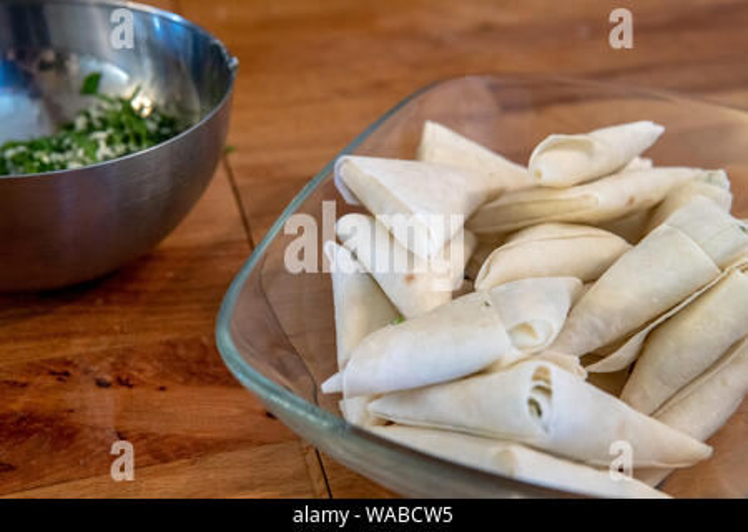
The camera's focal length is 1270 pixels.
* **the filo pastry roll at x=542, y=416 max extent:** 11.5 cm
